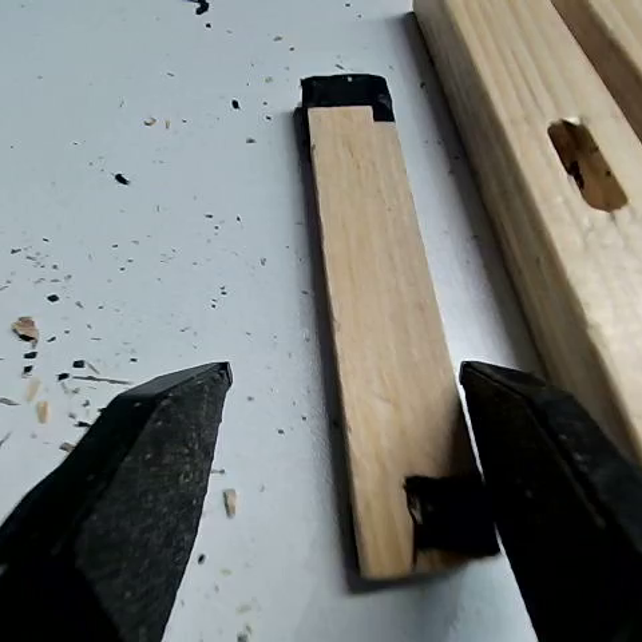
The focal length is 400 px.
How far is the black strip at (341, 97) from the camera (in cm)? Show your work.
True size ≈ 3.0 cm
Edge pixels: (302, 97), (389, 97)
Size in the image = 389 - 302 = 87 px
Distance = focal length × true size / size in the image = 400 × 3.0 / 87 = 13.8 cm
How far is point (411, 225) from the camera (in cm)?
11.8
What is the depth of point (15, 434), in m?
0.11
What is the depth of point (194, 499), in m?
0.08
